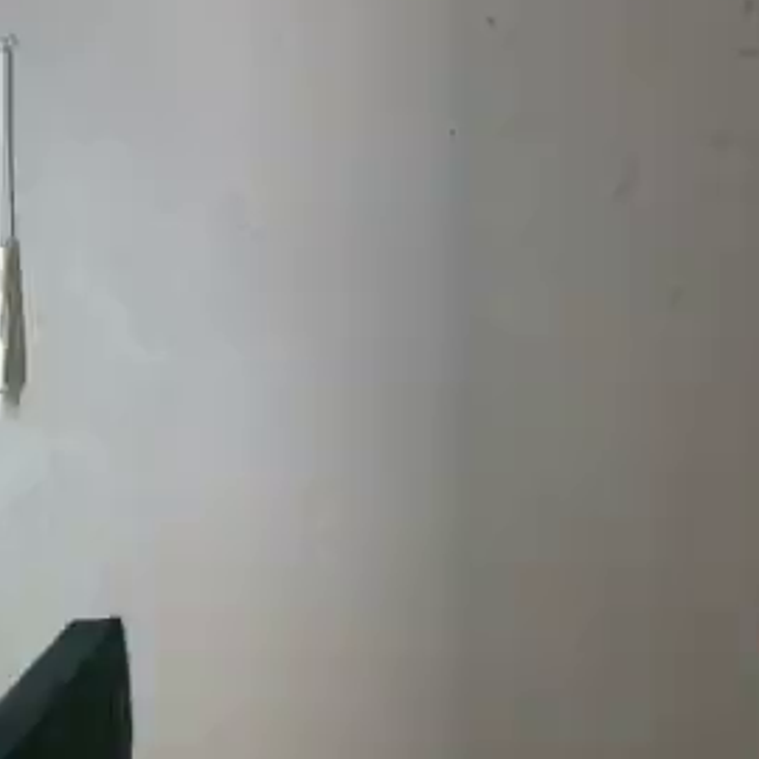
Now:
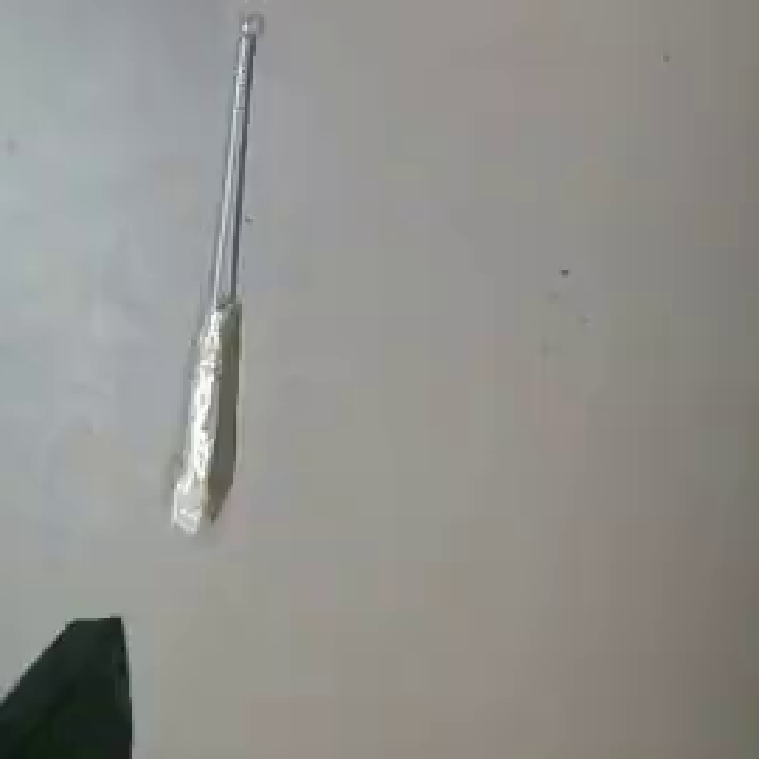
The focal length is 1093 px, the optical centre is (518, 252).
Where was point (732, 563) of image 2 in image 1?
[377, 408]
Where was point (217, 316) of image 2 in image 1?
[1, 252]
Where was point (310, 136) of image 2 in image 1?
[55, 119]
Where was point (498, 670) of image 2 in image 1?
[225, 508]
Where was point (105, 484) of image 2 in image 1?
out of view
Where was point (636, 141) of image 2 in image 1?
[271, 103]
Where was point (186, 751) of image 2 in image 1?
[11, 597]
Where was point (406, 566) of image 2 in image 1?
[152, 432]
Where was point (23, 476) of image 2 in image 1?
out of view
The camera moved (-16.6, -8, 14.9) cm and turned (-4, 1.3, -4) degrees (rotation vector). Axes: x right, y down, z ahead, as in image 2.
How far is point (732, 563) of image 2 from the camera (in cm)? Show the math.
Same point in image 1: (377, 408)
Lens distortion: small
Corrected for the turn = (377, 408) rotated by (4, -1.3, 4) degrees = (345, 320)
Parallax in x = 345 − 732 = -387 px
Pixels from centre = 345 − 518 = -173 px
Depth = (focal length × move right − pixels from centre × move ahead) / parallax = (1093 × (-16.6) − (-173) × 14.9) / (-387) = (-18143.8 − (-2577.7)) / (-387) = -15566.1 / (-387) = 40.2 cm
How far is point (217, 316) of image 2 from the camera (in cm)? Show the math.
Same point in image 1: (1, 252)
Lens distortion: small
Corrected for the turn = (1, 252) rotated by (4, -1.3, 4) degrees = (-28, 138)
Parallax in x = -28 − 217 = -245 px
Pixels from centre = -28 − 518 = -546 px
Depth = (focal length × move right − pixels from centre × move ahead) / parallax = (1093 × (-16.6) − (-546) × 14.9) / (-245) = (-18143.8 − (-8135.4)) / (-245) = -10008.4 / (-245) = 40.9 cm
